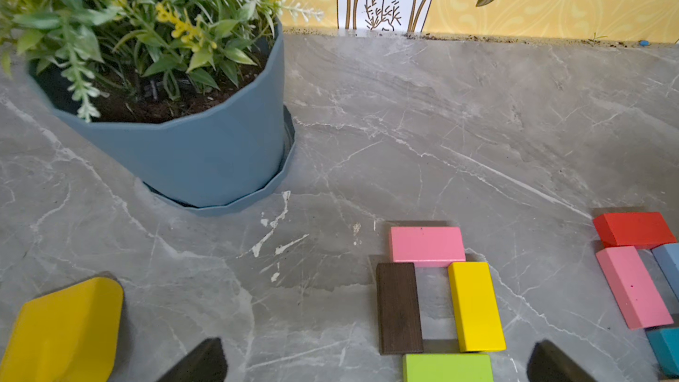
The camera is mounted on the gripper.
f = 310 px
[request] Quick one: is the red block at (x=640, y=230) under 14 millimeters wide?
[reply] No
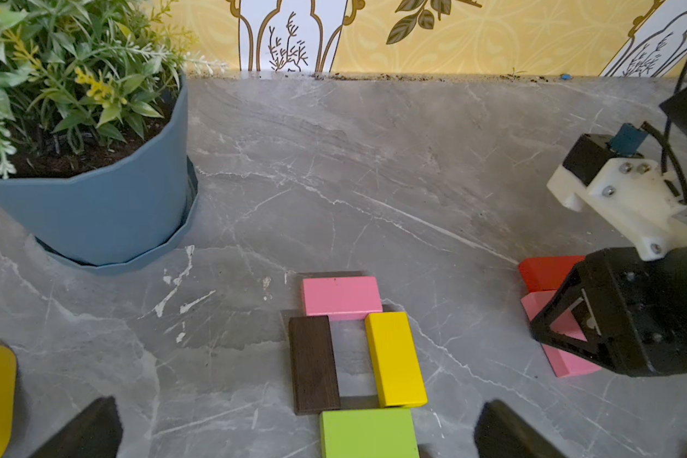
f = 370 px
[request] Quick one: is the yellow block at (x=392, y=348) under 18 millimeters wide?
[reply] No
